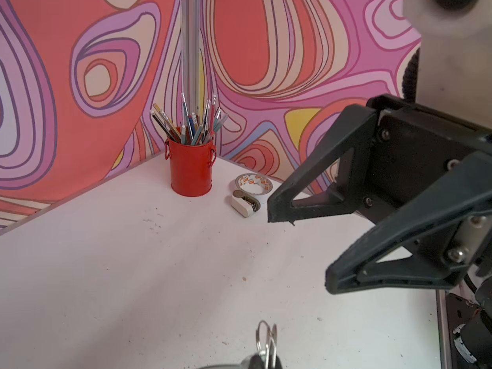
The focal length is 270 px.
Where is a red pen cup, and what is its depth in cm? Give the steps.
Location: (191, 159)
Edge pixels: (188, 196), (191, 145)
Span in pixels = √((191 - 188)² + (196 - 145)²) = 51 px
Real span ≈ 11.0 cm
Depth = focal length · real span / span in pixels = 270 · 11.0 / 51 = 58.2 cm
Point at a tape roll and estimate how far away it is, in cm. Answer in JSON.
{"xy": [254, 184], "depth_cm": 66.1}
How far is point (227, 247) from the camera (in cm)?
49.8
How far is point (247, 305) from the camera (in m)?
0.41
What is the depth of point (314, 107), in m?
0.65
